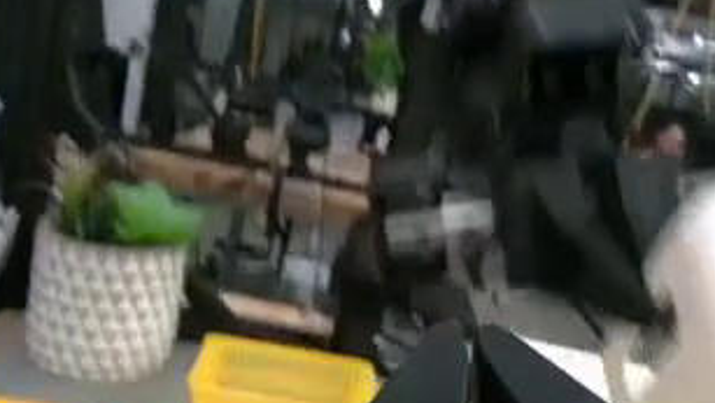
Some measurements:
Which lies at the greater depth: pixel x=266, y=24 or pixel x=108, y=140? pixel x=266, y=24
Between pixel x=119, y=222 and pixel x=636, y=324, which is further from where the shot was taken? pixel x=119, y=222
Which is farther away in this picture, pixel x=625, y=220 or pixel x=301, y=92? pixel x=301, y=92
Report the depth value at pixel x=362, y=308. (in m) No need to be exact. 0.80 m
